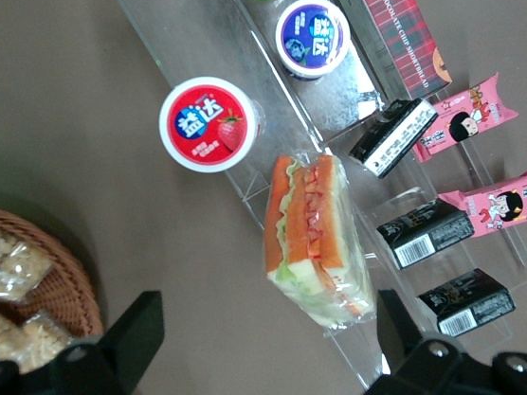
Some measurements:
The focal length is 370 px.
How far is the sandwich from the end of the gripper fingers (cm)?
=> 4.4
